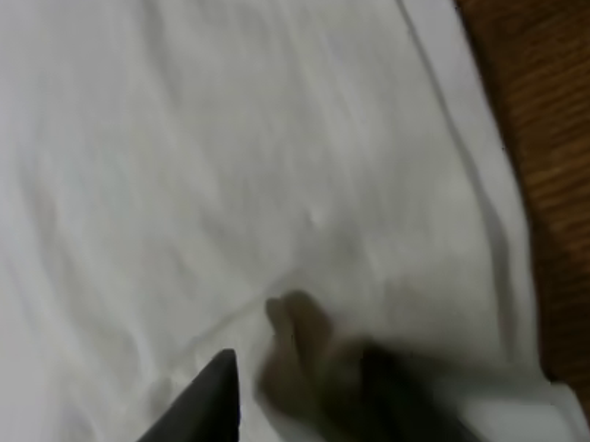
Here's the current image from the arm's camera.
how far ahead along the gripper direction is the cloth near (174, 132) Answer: 0.051 meters
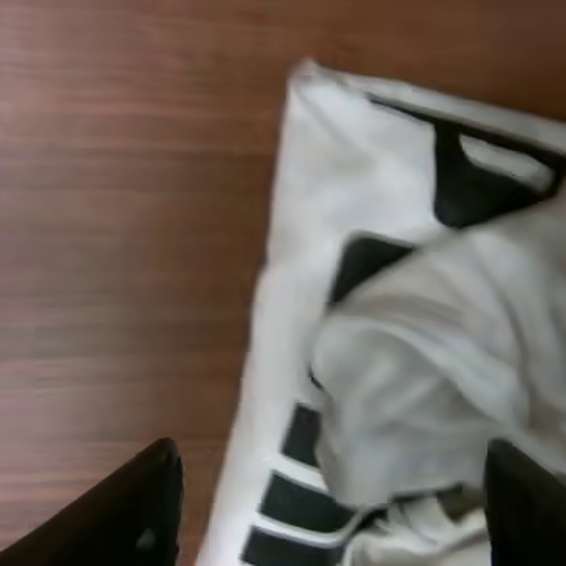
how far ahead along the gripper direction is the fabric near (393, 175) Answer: 0.082 meters
